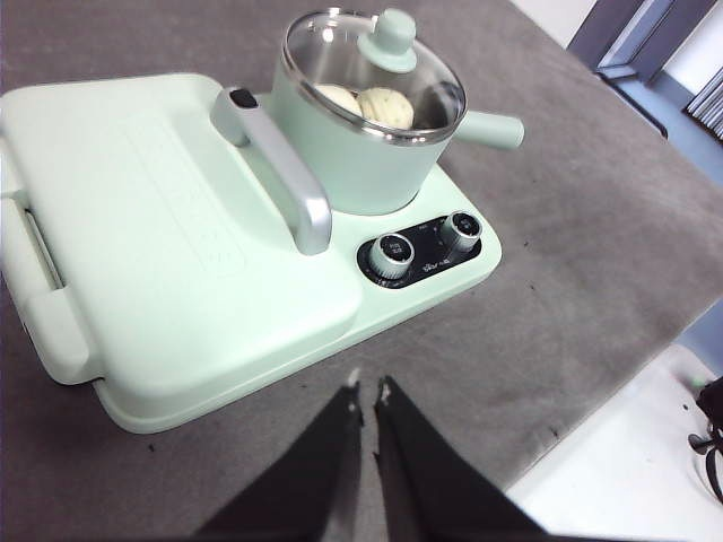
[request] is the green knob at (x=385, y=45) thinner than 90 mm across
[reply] Yes.
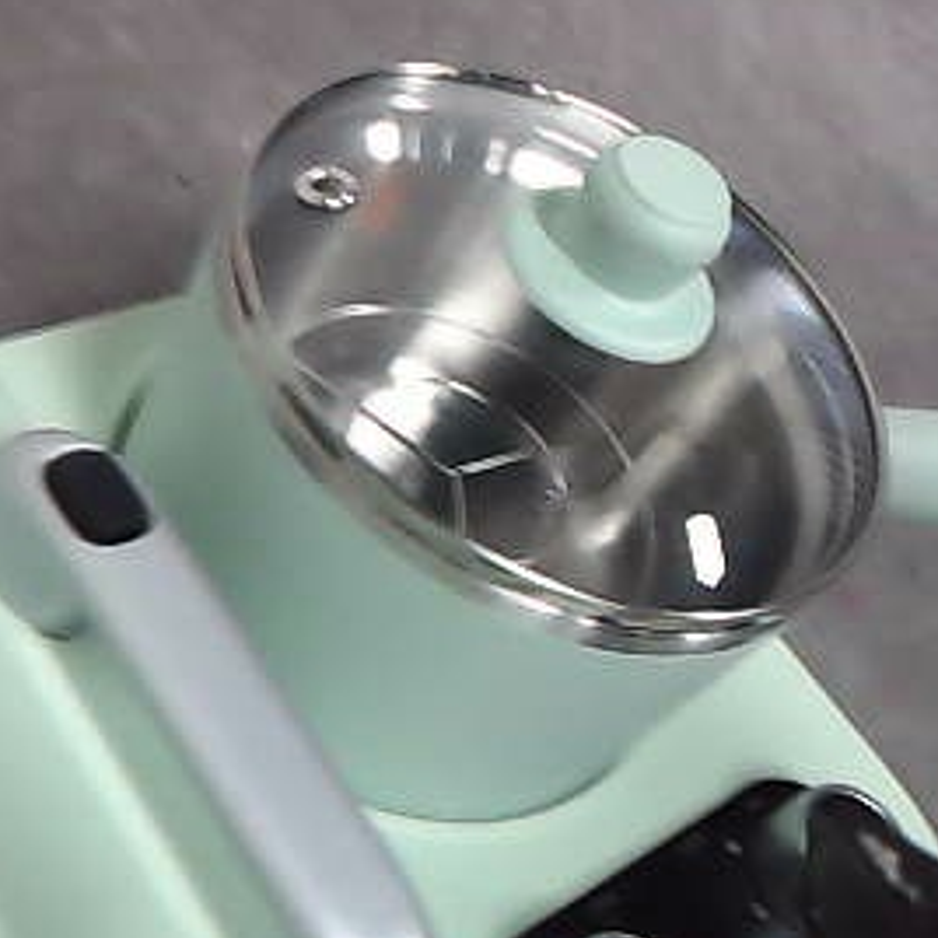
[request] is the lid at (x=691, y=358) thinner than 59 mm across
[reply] No.
